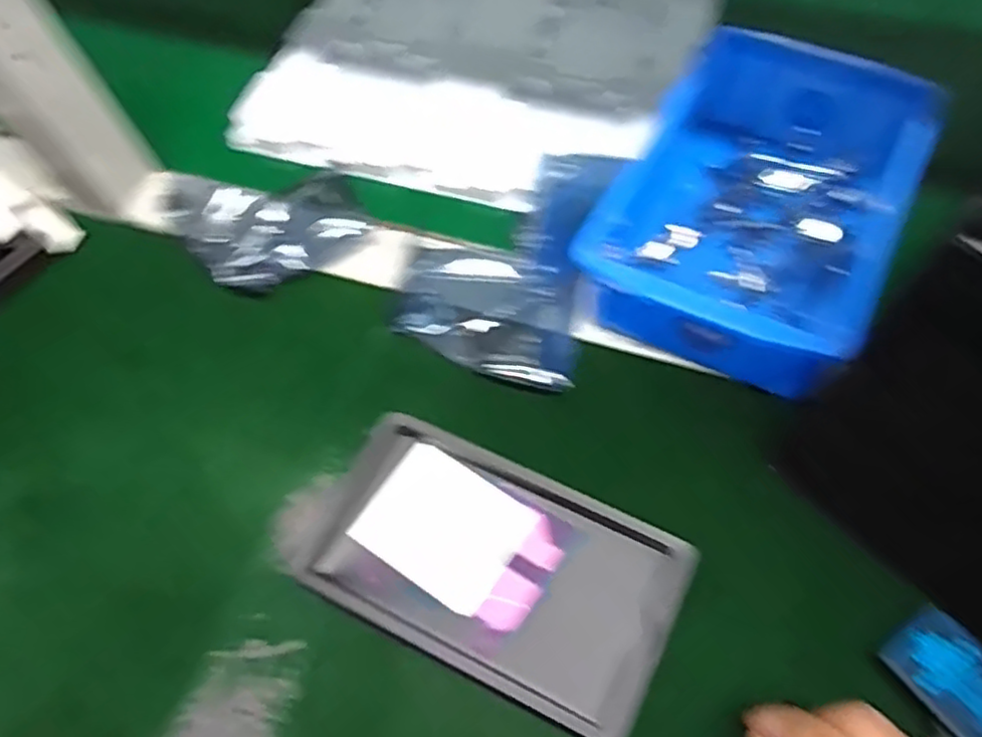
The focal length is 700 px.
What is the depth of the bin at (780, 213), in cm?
38.7
